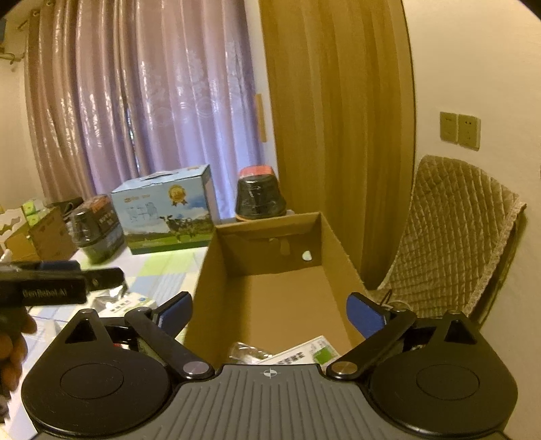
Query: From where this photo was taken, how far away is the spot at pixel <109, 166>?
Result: 145.2 cm
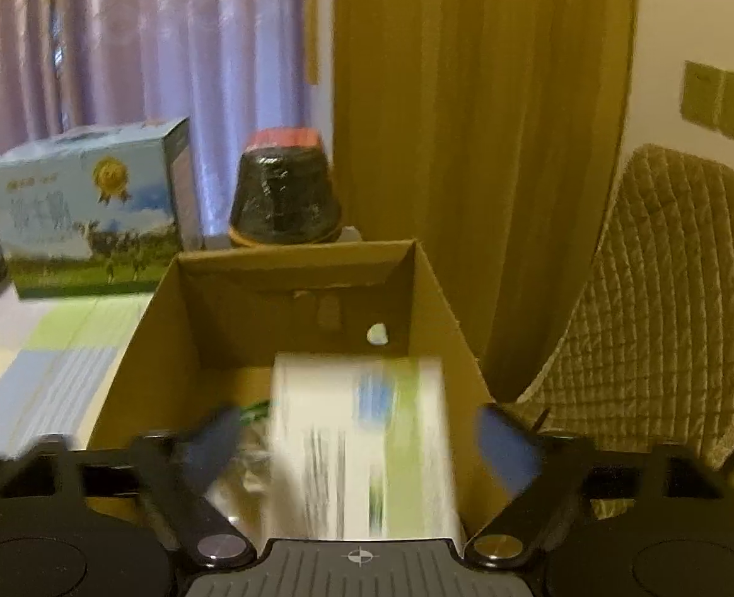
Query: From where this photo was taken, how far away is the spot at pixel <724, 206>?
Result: 46.6 cm
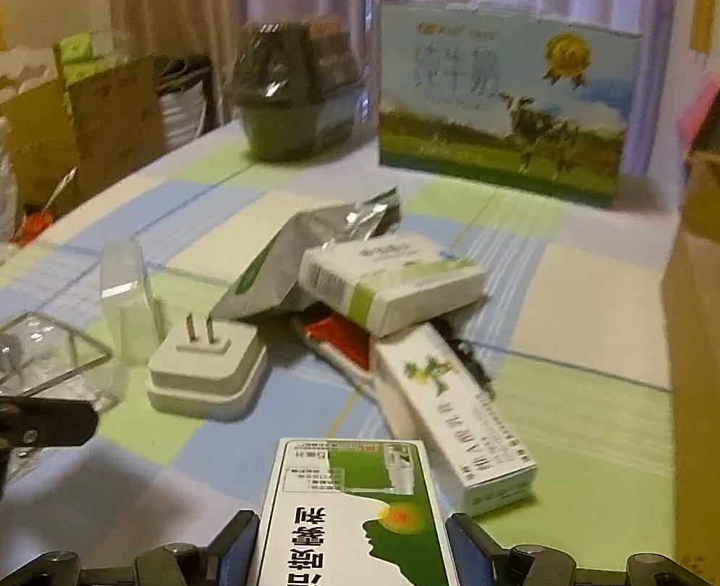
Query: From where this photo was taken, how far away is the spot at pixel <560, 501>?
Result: 25.0 cm
